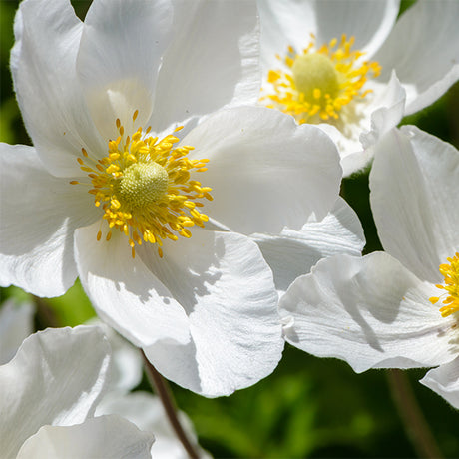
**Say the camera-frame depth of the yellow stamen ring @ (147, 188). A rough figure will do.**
0.19m

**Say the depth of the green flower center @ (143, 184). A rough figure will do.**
0.19m

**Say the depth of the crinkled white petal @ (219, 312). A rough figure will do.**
0.19m

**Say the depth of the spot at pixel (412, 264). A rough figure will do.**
0.20m

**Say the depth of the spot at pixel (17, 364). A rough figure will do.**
0.17m

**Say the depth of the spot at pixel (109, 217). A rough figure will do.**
0.19m

